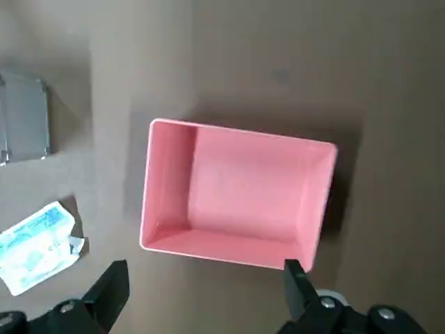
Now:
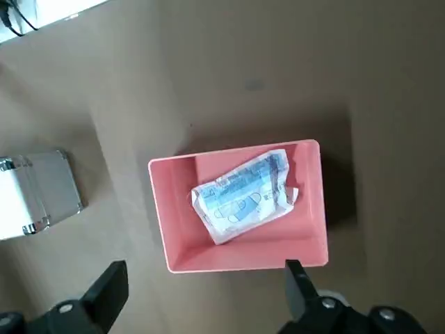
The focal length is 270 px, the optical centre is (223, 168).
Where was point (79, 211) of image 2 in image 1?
[44, 157]
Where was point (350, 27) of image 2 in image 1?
[387, 46]
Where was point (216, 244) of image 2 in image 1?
[194, 229]
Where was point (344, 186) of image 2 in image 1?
[337, 199]
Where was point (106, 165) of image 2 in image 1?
[92, 114]
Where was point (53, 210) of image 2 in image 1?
[16, 147]
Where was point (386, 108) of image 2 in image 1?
[397, 134]
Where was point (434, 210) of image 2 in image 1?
[410, 241]
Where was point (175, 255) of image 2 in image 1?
[150, 230]
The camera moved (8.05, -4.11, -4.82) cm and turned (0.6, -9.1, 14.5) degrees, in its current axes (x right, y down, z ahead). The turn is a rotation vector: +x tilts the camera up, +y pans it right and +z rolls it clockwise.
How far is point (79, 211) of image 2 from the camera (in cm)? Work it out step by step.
Same point in image 1: (44, 157)
Lens distortion: small
With the camera's turn undone = (44, 157) rotated by (-0.6, 9.1, -14.5) degrees = (103, 197)
Disparity in x = 103 - 79 = 24 px
Pixels from centre = 103 - 223 = -120 px
Depth = (focal length * move right - pixels from centre * move ahead) / disparity = (270 * 8.05 - (-120) * (-4.82)) / 24 = (2173.5 - 578.4) / 24 = 1595.1 / 24 = 66.5 cm
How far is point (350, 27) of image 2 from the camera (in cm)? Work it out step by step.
Same point in image 1: (387, 46)
Lens distortion: small
With the camera's turn undone = (387, 46) rotated by (-0.6, 9.1, -14.5) degrees = (409, -10)
Disparity in x = 409 - 350 = 59 px
Pixels from centre = 409 - 223 = 186 px
Depth = (focal length * move right - pixels from centre * move ahead) / disparity = (270 * 8.05 - 186 * (-4.82)) / 59 = (2173.5 - (-896.52)) / 59 = 3070.02 / 59 = 52.0 cm
